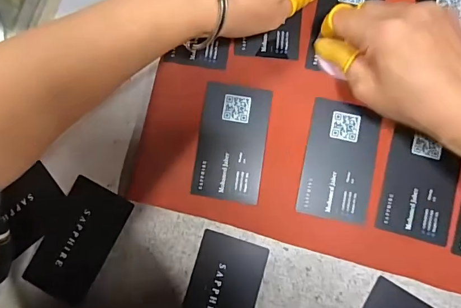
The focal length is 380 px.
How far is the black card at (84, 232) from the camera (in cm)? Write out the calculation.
Edge pixels: (106, 188), (48, 295)
Real size ≈ 9.3 cm
Size in the image = √((106 − 48)² + (295 − 188)²) = 122 px
Depth = focal length × real size / size in the image = 380 × 9.3 / 122 = 29.0 cm
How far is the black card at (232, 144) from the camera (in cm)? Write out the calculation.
Edge pixels: (239, 86), (223, 200)
Real size ≈ 8.7 cm
Size in the image = √((239 − 223)² + (200 − 86)²) = 115 px
Depth = focal length × real size / size in the image = 380 × 8.7 / 115 = 28.7 cm
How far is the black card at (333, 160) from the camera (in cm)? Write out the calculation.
Edge pixels: (349, 105), (329, 219)
Real size ≈ 8.6 cm
Size in the image = √((349 − 329)² + (219 − 105)²) = 116 px
Depth = focal length × real size / size in the image = 380 × 8.6 / 116 = 28.2 cm
